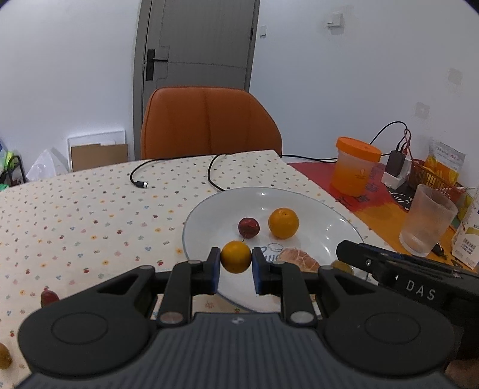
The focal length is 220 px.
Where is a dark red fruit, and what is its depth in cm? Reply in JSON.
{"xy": [248, 227], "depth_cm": 26.5}
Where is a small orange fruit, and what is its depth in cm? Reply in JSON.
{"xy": [283, 222], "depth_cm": 26.6}
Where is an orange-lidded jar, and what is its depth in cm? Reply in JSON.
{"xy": [358, 157], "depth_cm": 38.5}
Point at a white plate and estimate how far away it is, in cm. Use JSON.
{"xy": [212, 224], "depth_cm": 26.2}
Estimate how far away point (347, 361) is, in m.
0.039
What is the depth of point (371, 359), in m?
0.037
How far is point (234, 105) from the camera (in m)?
0.689
